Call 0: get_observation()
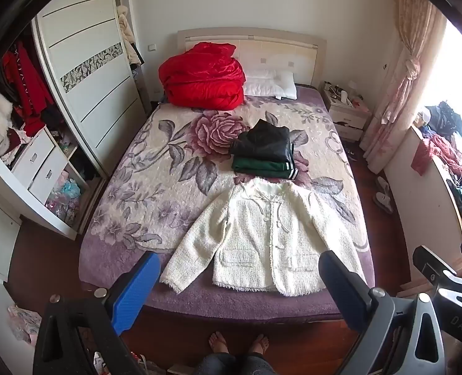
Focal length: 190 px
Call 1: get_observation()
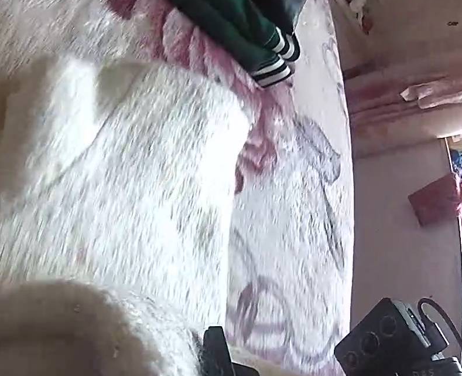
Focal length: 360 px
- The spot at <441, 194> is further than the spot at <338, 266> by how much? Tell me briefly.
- The gap is 83.7 centimeters.
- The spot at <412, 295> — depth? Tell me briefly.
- 129.6 centimeters, roughly.
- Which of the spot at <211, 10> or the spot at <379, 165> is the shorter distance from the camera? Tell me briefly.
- The spot at <211, 10>, by the look of it.
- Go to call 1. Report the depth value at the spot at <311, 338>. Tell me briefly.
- Estimated at 39.7 centimeters.
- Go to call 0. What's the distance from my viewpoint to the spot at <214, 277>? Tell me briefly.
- Around 63.2 centimeters.
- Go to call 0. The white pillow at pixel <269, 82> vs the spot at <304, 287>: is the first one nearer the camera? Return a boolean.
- False
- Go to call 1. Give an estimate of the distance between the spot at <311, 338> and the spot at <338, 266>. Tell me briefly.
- Roughly 13.2 centimeters in a straight line.
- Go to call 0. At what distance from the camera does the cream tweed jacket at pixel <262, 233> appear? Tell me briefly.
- About 74.7 centimeters.
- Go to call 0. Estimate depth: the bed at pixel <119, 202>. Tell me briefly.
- Depth: 86.4 centimeters.
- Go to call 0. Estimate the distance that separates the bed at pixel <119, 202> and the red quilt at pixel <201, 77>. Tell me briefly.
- The distance is about 94.6 centimeters.
